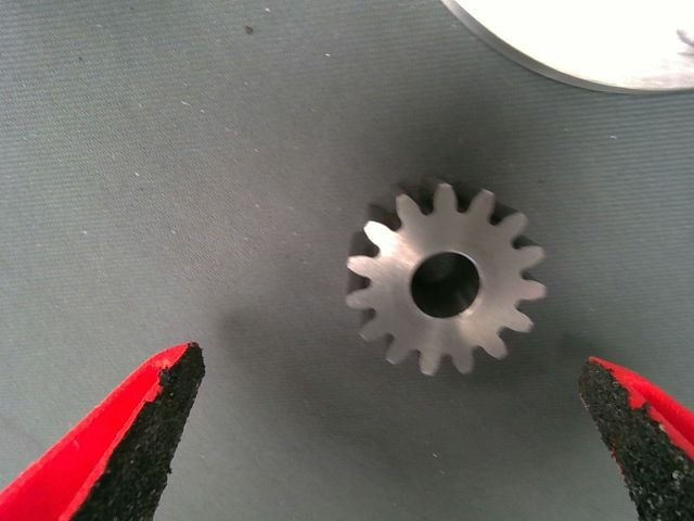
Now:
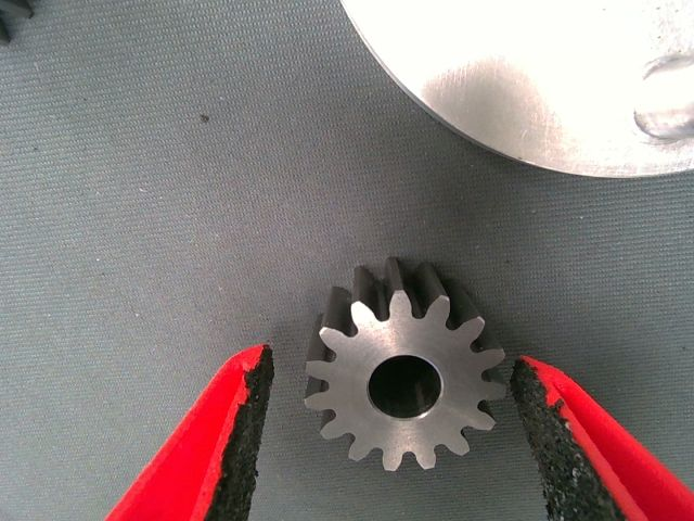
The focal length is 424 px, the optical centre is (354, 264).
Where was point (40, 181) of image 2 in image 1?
[83, 94]
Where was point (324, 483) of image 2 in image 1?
[351, 411]
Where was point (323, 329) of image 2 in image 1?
[369, 224]
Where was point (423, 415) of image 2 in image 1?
[463, 313]
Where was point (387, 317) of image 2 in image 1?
[431, 211]
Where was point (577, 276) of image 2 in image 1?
[606, 198]
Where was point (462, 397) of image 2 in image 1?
[501, 295]
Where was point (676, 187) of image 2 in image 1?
out of view
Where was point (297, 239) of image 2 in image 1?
[335, 155]
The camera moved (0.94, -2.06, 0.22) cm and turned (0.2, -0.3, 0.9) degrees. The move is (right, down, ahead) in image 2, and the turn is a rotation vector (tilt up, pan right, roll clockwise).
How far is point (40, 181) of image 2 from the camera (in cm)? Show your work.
Same point in image 1: (83, 94)
Lens distortion: small
With the camera's turn undone = (83, 94) rotated by (-0.2, 0.3, -0.9) degrees = (84, 101)
Disparity in y = 101 - 181 = -80 px
Pixels from centre = 101 - 264 = -163 px
Depth = (focal length * move down - pixels from centre * move ahead) / disparity = (424 * (-2.06) - (-163) * 0.22) / (-80) = (-873.44 - (-35.86)) / (-80) = -837.58 / (-80) = 10.5 cm
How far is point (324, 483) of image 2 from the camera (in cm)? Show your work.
Same point in image 1: (351, 411)
Lens distortion: small
With the camera's turn undone = (351, 411) rotated by (-0.2, 0.3, -0.9) degrees = (356, 413)
Disparity in y = 413 - 483 = -70 px
Pixels from centre = 413 - 264 = 149 px
Depth = (focal length * move down - pixels from centre * move ahead) / disparity = (424 * (-2.06) - 149 * 0.22) / (-70) = (-873.44 - 32.78) / (-70) = -906.22 / (-70) = 12.9 cm
